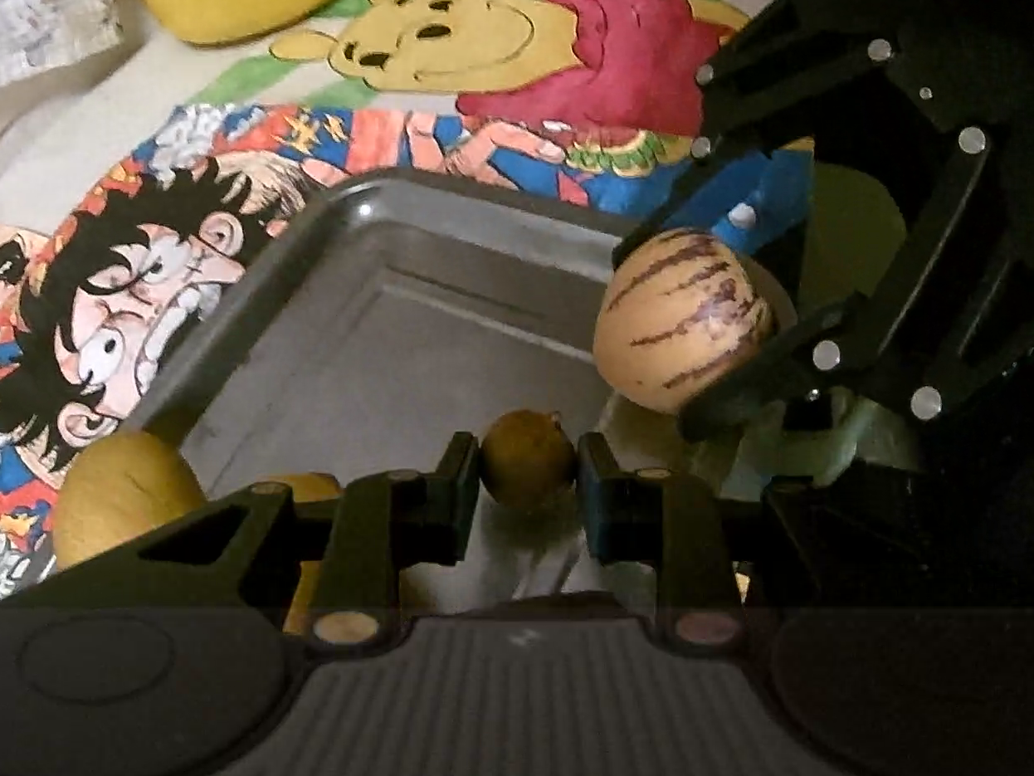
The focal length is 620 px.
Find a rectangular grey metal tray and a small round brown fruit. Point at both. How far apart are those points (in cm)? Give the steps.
Rectangular grey metal tray: pixel (389, 306), depth ≈ 23.4 cm
Small round brown fruit: pixel (526, 464), depth ≈ 15.0 cm
Gap in the image plane ≈ 6.5 cm
Depth gap = 23.4 - 15.0 = 8.4 cm
Total distance = √(gap in the image plane² + depth gap²) = √(6.5² + 8.4²) = 10.6 cm
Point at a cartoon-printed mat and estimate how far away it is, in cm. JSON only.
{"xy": [107, 256], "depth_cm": 26.2}
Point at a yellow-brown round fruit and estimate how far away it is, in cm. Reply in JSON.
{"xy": [128, 497], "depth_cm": 13.4}
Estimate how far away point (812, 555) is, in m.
0.074
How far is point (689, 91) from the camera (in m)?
0.323
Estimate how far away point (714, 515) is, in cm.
8.8
